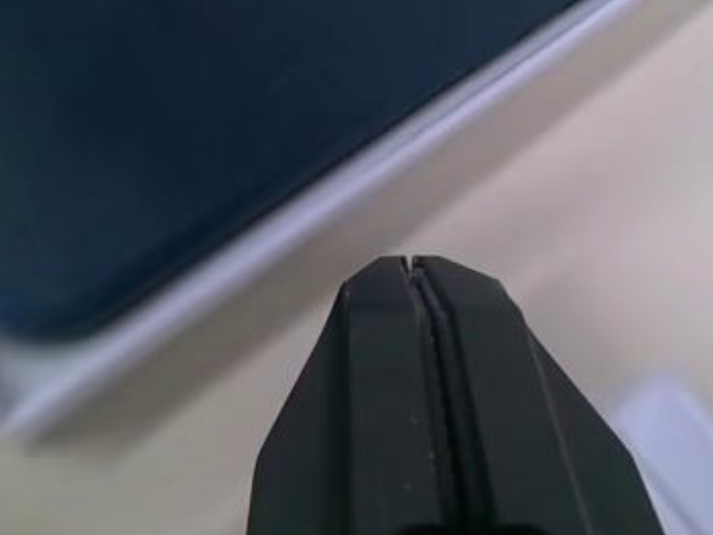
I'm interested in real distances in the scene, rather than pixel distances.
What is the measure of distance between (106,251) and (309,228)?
32 millimetres

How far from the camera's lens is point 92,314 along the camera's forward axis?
0.367 feet

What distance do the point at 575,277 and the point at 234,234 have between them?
0.06 meters

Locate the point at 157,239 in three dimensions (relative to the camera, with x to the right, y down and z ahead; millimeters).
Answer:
(-29, -4, 117)

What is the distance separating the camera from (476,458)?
0.06 meters

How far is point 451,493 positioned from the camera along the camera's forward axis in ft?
0.21

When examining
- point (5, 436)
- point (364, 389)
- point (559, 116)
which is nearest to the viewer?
point (364, 389)

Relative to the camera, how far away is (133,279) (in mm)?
114

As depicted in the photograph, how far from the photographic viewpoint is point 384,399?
0.07 metres

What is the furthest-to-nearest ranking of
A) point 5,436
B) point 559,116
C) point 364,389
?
point 559,116, point 5,436, point 364,389

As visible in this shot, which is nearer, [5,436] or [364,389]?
[364,389]

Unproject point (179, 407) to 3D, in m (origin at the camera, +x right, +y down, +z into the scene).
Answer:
(-0.026, 0.021, 0.119)

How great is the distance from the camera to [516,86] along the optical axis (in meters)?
0.15

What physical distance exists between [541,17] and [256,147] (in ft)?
0.21

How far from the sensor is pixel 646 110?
16.3 cm

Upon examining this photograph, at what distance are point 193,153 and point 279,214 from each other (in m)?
0.02

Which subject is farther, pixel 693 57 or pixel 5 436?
pixel 693 57

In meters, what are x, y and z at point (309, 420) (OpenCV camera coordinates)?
(-0.004, 0.013, 0.069)

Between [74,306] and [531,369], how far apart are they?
0.221 feet

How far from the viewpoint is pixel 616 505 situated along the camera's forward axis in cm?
6.4

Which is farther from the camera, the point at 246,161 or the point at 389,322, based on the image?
the point at 246,161

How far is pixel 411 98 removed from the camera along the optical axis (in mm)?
139
